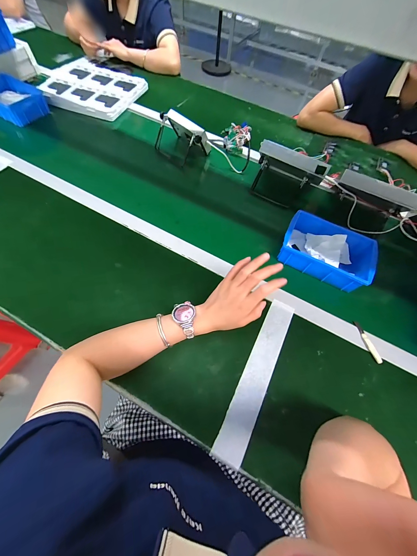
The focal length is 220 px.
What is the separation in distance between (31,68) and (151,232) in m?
0.865

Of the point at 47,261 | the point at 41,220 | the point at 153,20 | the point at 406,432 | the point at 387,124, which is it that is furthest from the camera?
the point at 153,20

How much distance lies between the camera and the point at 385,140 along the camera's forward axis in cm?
78.6

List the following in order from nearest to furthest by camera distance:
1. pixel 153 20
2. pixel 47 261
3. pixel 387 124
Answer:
1. pixel 47 261
2. pixel 387 124
3. pixel 153 20

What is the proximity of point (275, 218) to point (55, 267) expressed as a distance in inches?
23.85

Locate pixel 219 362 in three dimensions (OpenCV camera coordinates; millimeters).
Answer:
(20, 161, 414)

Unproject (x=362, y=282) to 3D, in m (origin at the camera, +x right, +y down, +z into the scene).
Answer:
(0.322, 0.010, 0.451)

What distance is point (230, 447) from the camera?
355mm

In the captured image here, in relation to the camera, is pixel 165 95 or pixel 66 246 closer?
pixel 66 246

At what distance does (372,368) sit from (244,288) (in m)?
0.312

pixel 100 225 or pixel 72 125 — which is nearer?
pixel 100 225

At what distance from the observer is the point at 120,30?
0.970m

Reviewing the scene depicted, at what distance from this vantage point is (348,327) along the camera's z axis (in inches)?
18.12

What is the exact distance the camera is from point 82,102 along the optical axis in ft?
2.458

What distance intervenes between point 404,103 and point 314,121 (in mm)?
258

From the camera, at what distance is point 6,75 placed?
0.741 m

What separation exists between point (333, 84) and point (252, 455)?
104.3 centimetres

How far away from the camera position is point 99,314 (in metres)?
0.452

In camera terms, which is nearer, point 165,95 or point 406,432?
point 406,432

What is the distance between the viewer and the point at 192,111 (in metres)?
0.875

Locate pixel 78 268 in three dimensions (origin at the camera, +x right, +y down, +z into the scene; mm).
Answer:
(-294, -21, 490)

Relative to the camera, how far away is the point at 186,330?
0.382m

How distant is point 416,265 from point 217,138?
68.6cm
